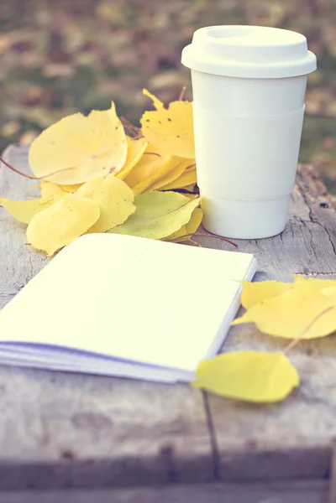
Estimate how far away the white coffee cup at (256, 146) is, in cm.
82.3
